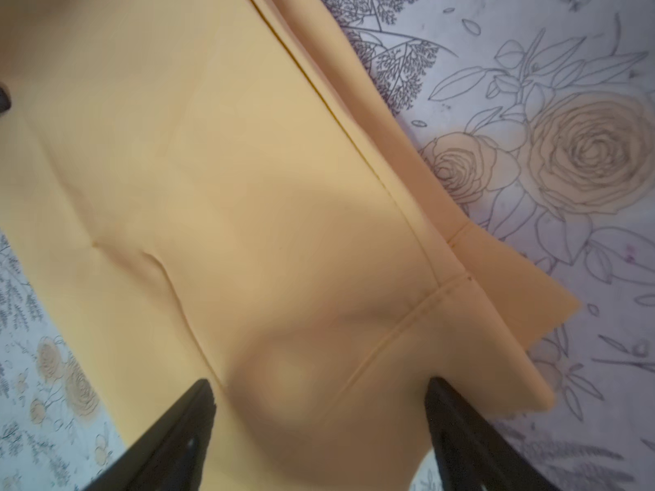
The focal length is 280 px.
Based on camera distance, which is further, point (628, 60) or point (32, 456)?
point (32, 456)

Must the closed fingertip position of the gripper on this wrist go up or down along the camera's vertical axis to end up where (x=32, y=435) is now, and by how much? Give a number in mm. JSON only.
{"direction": "down", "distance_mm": 83}

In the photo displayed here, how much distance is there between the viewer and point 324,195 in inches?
4.28

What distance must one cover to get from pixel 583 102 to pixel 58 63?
0.267m

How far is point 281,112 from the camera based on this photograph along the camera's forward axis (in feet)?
0.365

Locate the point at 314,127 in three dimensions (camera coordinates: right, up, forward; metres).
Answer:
(-0.006, 0.045, 0.110)

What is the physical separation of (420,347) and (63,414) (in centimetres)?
24.5

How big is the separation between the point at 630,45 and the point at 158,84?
184mm

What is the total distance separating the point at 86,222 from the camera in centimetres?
15.3

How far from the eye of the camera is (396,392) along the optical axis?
10.5 cm

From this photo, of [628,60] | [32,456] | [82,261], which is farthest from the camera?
[32,456]

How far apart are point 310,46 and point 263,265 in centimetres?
8.9

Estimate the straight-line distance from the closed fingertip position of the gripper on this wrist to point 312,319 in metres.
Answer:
0.026

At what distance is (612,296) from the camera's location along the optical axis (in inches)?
3.62

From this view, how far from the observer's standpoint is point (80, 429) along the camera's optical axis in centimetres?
18.1

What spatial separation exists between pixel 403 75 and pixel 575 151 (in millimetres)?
66

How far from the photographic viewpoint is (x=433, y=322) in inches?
3.92

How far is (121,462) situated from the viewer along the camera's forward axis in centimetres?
6.2

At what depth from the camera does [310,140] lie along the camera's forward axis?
11.0 cm

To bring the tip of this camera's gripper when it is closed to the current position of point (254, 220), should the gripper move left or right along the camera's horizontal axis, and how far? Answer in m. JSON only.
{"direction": "left", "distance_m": 0.026}

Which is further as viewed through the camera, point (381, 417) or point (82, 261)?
point (82, 261)

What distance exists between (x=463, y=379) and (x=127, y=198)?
16.7 centimetres

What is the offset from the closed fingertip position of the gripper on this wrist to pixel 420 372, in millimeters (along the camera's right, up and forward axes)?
(37, 5, 6)

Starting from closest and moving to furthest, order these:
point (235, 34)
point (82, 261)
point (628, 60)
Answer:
point (628, 60) < point (235, 34) < point (82, 261)

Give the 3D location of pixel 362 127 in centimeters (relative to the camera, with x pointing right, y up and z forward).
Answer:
(1.4, 4.5, 11.1)

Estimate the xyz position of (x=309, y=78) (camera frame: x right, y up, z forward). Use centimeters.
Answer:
(-0.8, 6.4, 11.1)

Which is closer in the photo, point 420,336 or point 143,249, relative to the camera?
point 420,336
